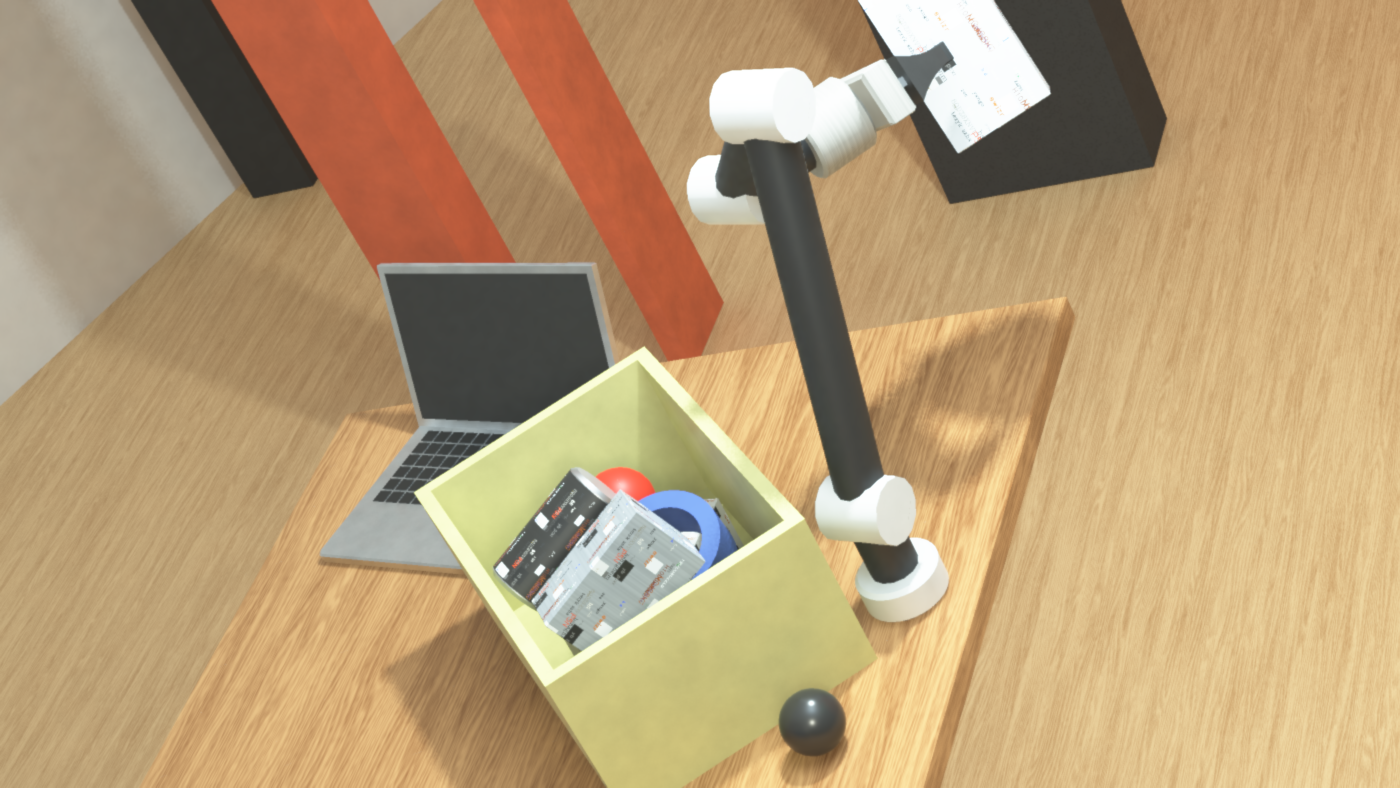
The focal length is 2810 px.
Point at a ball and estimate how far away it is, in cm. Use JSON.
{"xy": [812, 722], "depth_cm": 236.1}
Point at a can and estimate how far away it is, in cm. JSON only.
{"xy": [551, 534], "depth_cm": 249.1}
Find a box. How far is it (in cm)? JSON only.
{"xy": [615, 573], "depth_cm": 240.5}
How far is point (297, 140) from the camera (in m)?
4.175
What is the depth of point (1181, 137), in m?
4.548
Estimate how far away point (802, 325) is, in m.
2.378
